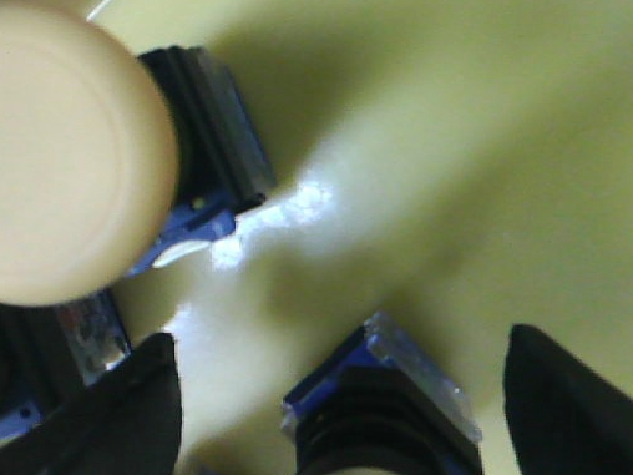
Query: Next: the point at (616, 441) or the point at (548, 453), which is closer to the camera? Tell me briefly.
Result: The point at (616, 441) is closer.
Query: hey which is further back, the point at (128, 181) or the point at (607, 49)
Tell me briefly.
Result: The point at (607, 49) is the more distant one.
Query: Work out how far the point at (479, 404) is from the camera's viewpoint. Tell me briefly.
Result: 15.3 centimeters, roughly.
